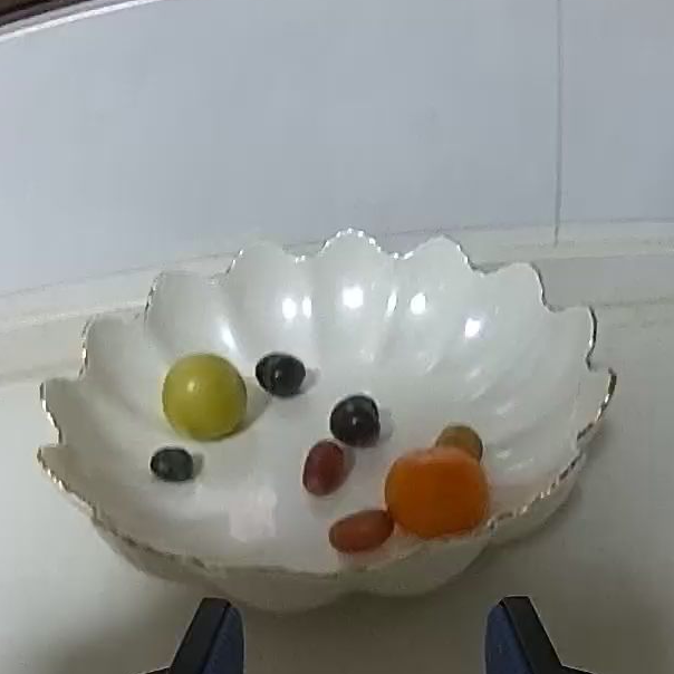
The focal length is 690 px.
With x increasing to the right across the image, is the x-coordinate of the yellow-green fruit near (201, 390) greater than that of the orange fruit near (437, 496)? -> No
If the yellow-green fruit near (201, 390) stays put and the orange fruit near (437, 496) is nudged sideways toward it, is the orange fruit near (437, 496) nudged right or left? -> Left
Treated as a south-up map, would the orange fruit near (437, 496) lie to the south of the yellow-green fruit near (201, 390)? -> No
